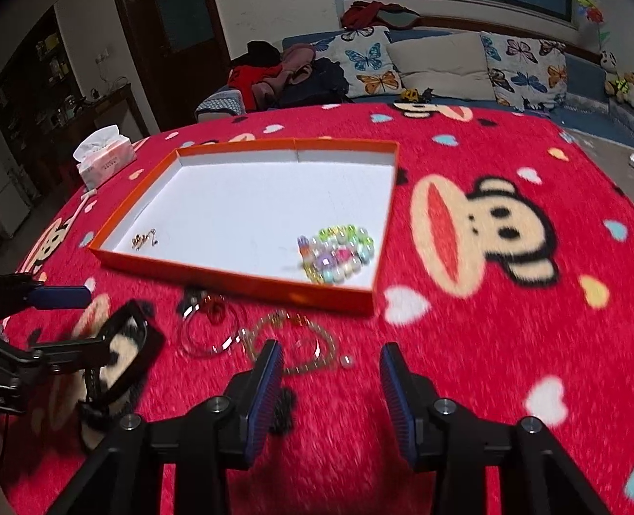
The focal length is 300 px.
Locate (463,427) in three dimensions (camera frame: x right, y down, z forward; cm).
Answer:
(3.8, 4.5, 6.3)

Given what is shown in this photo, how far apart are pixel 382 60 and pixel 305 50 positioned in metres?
0.430

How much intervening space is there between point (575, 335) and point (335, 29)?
2070mm

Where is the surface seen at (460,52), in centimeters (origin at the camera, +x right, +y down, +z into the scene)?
(78.8, -116.7, 125.1)

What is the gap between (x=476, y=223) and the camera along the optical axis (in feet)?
0.755

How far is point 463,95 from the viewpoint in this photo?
51.47 inches

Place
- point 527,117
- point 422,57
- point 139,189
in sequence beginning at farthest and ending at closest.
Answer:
1. point 422,57
2. point 527,117
3. point 139,189

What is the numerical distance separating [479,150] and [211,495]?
0.383 metres

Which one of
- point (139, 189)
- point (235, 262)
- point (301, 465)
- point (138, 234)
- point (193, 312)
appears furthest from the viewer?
point (139, 189)

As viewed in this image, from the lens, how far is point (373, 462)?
0.126 m

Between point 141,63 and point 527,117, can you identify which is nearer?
point 527,117

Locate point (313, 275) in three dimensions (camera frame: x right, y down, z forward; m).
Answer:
(-0.003, 0.013, 0.220)

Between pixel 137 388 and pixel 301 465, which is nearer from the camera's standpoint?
pixel 301 465

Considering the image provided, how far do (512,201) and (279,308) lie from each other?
0.232m

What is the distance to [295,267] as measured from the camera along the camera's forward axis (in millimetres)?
230

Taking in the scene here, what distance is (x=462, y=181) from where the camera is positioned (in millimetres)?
270

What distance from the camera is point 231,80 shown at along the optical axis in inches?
51.23

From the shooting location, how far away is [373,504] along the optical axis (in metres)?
0.110

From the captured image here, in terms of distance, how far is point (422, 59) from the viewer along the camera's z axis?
1.332m

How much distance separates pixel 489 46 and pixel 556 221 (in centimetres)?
168.5

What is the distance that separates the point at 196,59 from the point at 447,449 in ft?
8.797

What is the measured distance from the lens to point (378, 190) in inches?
10.97

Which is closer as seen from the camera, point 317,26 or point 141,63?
point 317,26
